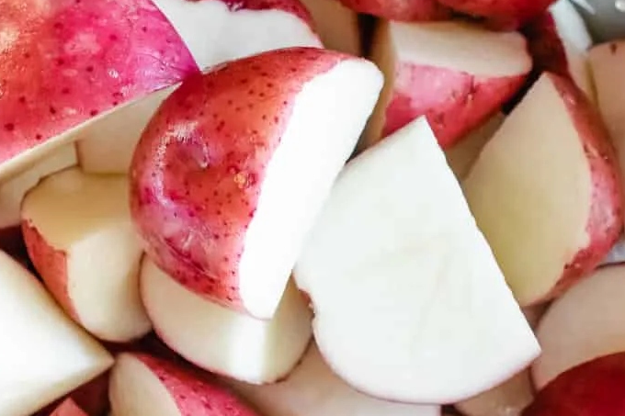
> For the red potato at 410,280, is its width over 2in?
no
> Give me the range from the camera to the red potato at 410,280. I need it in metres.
0.382m
